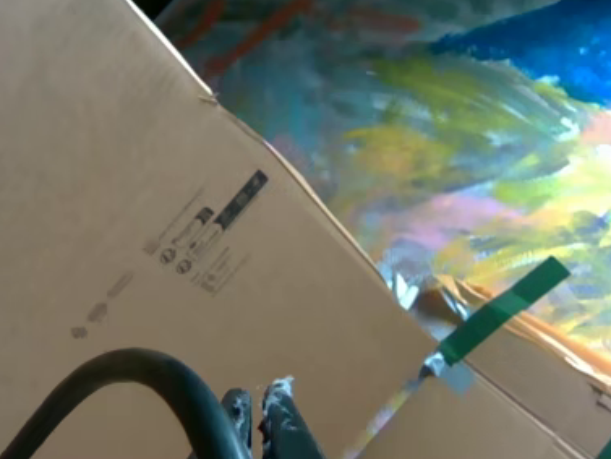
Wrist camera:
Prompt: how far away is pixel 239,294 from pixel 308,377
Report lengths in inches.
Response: 9.4

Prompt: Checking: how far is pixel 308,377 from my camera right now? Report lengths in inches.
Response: 29.4

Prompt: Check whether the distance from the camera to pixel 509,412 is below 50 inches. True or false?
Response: true

